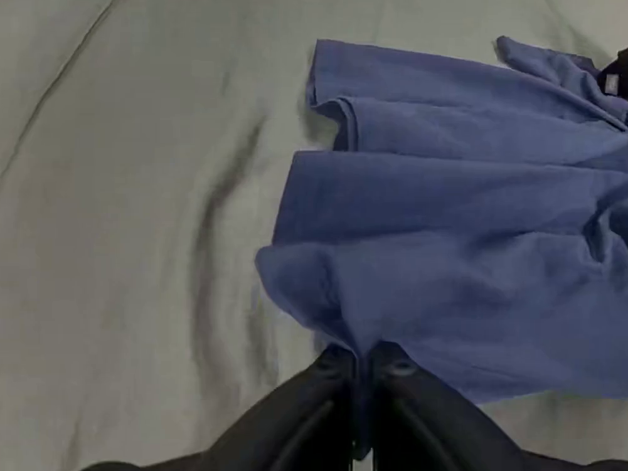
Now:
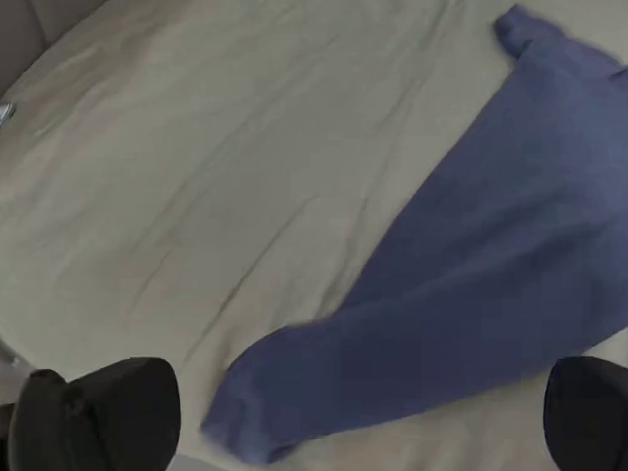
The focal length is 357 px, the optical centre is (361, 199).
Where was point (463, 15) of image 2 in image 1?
out of view
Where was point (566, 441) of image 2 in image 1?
on the gripper
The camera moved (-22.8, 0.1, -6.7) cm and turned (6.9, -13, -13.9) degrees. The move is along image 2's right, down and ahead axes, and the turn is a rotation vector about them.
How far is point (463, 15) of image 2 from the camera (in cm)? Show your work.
Match in image 1: out of view, so can't triangulate
Estimated depth: about 42.7 cm
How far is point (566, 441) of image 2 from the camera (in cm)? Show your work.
Match in image 1: it moves with the camera, so can't triangulate
Estimated depth: about 6.5 cm
